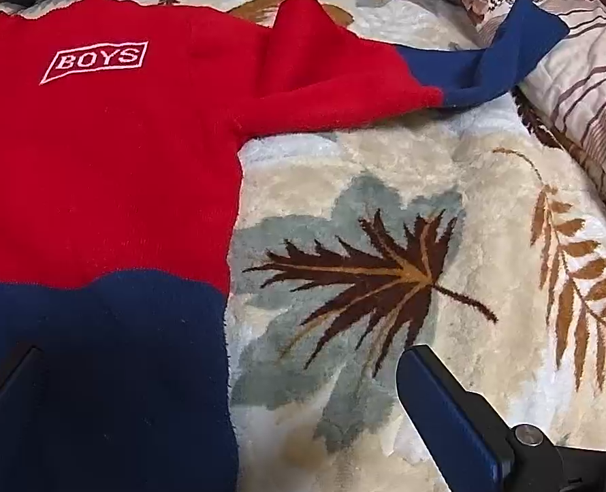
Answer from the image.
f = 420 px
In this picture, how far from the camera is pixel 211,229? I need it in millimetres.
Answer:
Somewhere near 209 millimetres.
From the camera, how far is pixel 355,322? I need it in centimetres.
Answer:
Estimated at 19.3 centimetres.
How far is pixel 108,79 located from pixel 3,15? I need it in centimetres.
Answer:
Looks like 18.2 centimetres.
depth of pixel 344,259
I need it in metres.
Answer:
About 0.210 metres from the camera.
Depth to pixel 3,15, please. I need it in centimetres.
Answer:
It's roughly 28.8 centimetres from the lens.
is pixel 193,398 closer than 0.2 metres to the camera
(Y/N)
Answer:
Y
